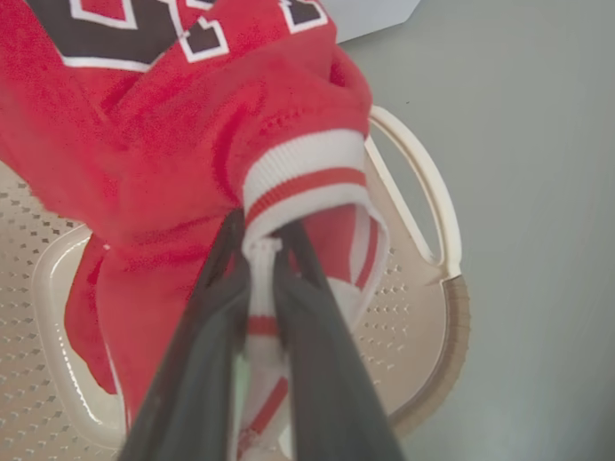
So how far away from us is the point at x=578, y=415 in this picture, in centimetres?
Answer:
42.5
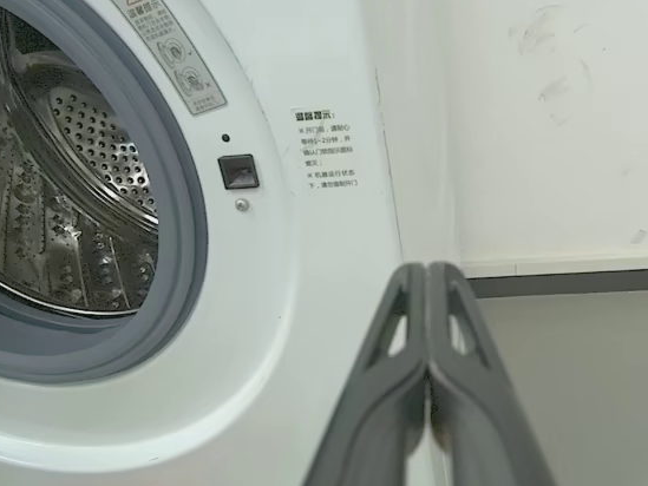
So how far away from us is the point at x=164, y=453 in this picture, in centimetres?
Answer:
50.6
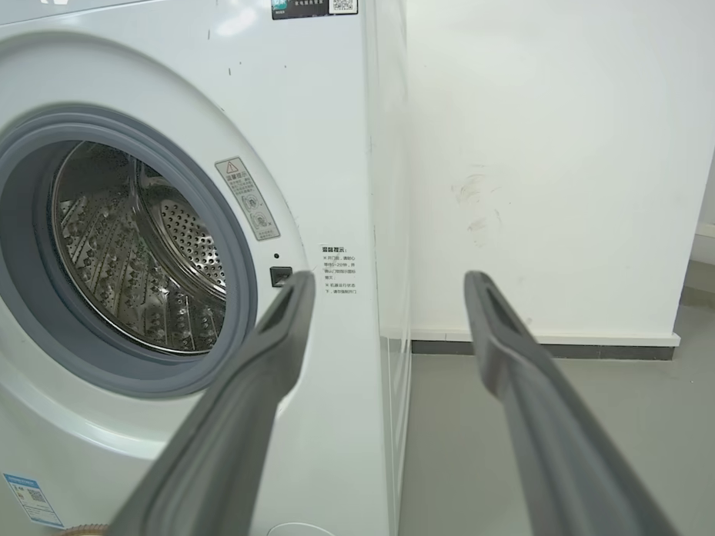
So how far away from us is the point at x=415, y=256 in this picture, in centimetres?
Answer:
99.6
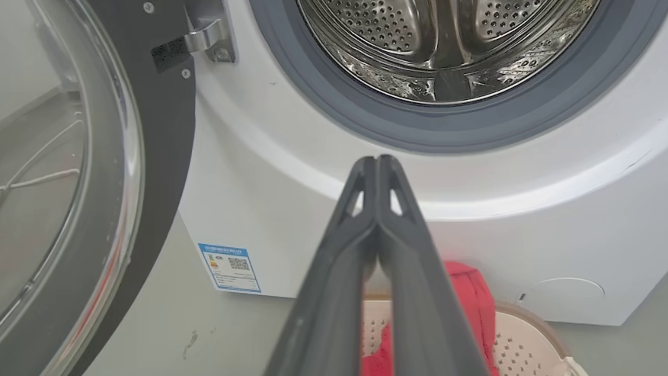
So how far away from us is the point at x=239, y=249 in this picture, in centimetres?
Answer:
53.6
